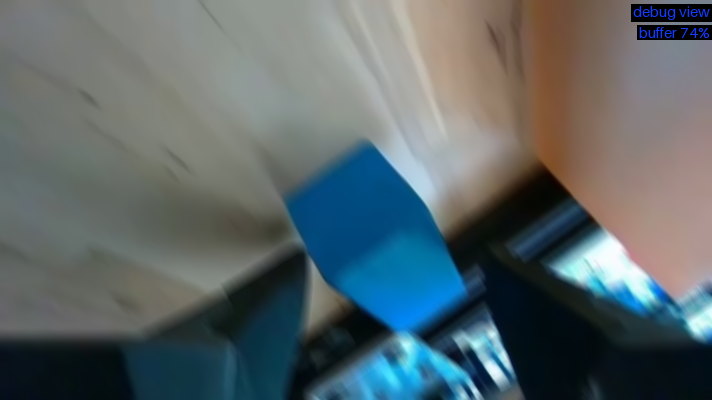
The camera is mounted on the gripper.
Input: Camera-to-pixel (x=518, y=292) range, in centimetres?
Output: 8 cm.
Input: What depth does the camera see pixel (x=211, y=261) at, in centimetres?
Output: 10 cm.
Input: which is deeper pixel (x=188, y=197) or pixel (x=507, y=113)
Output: Pixel (x=507, y=113).
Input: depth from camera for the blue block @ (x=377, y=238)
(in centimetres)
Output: 8 cm.
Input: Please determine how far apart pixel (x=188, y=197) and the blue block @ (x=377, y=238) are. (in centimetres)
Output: 4 cm.
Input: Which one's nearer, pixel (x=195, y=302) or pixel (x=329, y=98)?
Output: Pixel (x=329, y=98).
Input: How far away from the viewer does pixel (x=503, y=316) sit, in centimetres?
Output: 9 cm.
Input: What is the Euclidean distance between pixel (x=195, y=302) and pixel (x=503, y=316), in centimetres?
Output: 9 cm.
